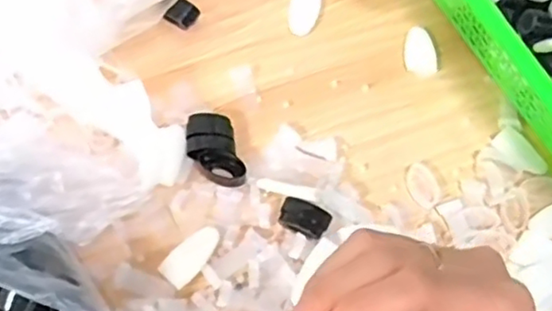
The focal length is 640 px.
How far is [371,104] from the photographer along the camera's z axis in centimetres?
49.3

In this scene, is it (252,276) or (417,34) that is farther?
(417,34)

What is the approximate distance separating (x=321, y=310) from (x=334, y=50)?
1.065 ft

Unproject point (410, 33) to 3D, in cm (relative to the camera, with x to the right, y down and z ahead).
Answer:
(11.1, -10.1, 52.3)

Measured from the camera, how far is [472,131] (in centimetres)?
48.0

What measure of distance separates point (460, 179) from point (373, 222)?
0.08 metres

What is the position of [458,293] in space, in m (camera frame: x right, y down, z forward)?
(0.063, 0.048, 0.220)

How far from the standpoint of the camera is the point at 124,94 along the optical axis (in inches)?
17.38

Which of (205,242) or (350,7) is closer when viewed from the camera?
(205,242)

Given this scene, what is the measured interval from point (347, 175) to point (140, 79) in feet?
0.57

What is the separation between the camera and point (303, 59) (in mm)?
514

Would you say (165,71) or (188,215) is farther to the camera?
(165,71)

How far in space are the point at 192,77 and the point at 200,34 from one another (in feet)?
0.14

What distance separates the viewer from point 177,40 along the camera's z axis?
518 mm

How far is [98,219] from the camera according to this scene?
0.39 m

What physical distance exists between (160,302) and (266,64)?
0.678 ft

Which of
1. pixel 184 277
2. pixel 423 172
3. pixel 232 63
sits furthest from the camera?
pixel 232 63

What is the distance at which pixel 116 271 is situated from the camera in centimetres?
41.2

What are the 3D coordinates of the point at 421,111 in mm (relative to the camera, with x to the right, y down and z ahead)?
(113, -34, 489)

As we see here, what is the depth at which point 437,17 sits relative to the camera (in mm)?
538

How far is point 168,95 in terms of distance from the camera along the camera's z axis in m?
0.49

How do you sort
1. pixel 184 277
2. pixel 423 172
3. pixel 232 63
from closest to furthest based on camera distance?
pixel 184 277 → pixel 423 172 → pixel 232 63

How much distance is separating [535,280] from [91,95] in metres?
0.33
